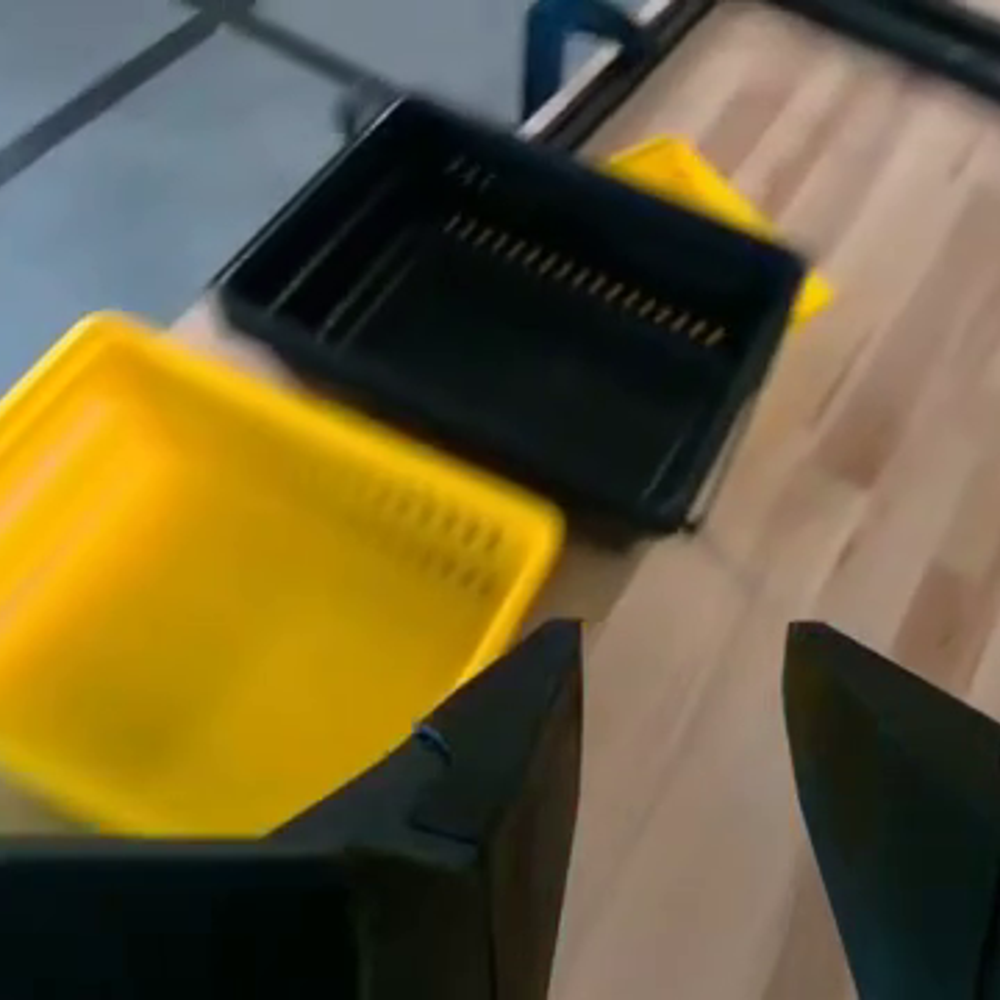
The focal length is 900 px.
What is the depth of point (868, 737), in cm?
8.0
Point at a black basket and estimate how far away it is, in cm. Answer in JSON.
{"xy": [515, 309], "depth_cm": 34.6}
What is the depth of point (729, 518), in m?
0.500
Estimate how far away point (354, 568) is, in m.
0.300
